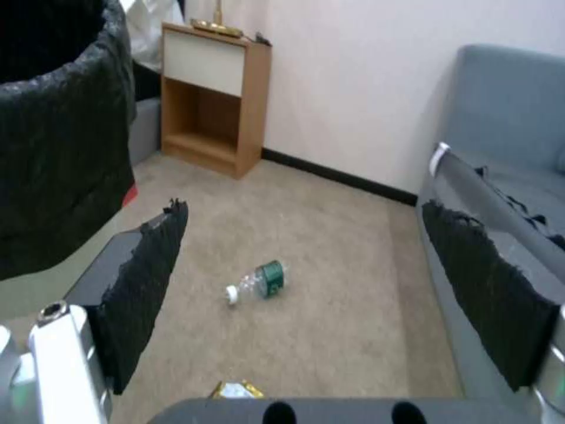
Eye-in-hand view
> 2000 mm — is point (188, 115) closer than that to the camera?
Yep
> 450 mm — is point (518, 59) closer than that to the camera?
Nope
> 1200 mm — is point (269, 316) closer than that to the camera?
Yep
